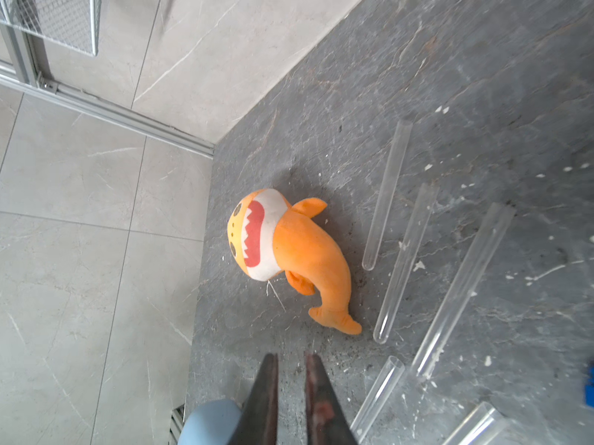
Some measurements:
the spot at <51, 318> distance from viewpoint ... 541 mm
camera range to the spot at <295, 142> ... 426 mm
the spot at <137, 384> vs the spot at <586, 356> closest ... The spot at <586, 356>
camera-to-spot at <176, 234> distance ... 719 mm
camera depth of the spot at <369, 335> ... 263 mm
measured distance the spot at <176, 234> to the spot at <295, 142> ... 481 mm
the spot at <467, 260> depth ... 205 mm
